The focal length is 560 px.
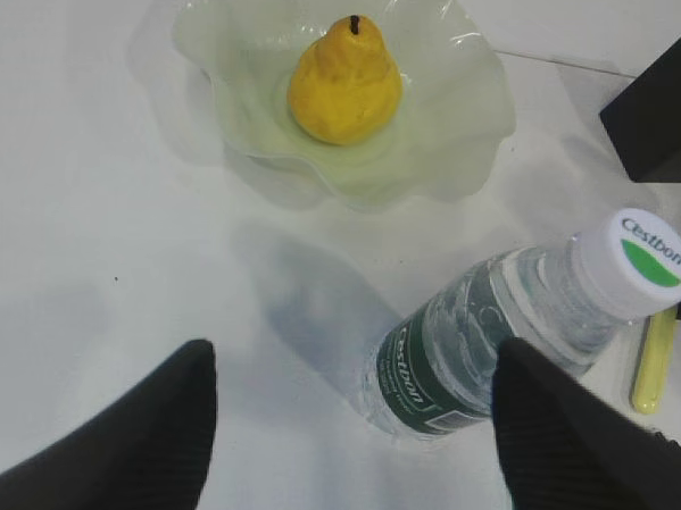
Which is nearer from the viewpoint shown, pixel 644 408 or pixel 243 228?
pixel 243 228

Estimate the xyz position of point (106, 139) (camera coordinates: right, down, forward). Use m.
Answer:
(-0.136, -0.068, 0.327)

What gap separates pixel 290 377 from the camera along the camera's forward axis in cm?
30.0

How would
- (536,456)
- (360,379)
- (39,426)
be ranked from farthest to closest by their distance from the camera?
(360,379) > (39,426) > (536,456)

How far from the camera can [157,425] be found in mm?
88

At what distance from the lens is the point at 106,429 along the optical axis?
0.276 ft

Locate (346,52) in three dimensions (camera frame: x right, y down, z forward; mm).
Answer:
(3, -115, 313)

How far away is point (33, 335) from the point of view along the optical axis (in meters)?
0.270

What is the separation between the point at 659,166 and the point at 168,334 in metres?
0.387

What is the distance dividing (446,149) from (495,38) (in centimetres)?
16.1

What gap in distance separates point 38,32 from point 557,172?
37.5 centimetres

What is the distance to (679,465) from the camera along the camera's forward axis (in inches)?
2.92

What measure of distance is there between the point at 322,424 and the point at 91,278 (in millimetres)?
140

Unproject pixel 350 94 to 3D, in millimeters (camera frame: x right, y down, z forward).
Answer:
(6, -96, 331)

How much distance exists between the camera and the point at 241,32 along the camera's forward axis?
0.369 metres

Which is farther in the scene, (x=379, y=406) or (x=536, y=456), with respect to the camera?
(x=379, y=406)

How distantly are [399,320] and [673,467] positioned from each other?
0.262 m

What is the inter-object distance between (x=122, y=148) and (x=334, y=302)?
15.4cm

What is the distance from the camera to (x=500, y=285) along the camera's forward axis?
20.5cm

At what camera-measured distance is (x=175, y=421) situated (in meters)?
0.096

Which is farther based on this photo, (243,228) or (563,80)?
(563,80)

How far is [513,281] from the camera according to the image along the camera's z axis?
202 mm

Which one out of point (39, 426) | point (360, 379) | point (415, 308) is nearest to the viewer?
point (39, 426)
